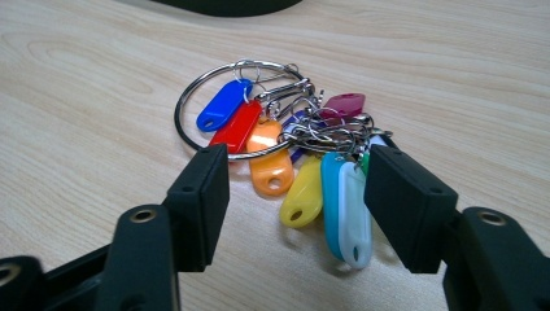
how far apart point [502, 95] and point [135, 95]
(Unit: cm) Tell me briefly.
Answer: Straight-line distance, point [502, 95] to point [135, 95]: 24.1 centimetres.
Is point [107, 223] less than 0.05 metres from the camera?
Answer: No
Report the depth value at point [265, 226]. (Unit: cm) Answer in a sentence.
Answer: Relative to the camera, point [265, 226] sits at a depth of 13.4 centimetres.
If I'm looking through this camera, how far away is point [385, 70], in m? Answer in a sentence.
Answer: Along the camera's viewing axis, point [385, 70] is 0.197 metres out.
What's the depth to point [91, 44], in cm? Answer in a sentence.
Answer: The range from the camera to point [91, 44] is 21.8 centimetres.
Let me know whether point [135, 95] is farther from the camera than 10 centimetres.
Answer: Yes
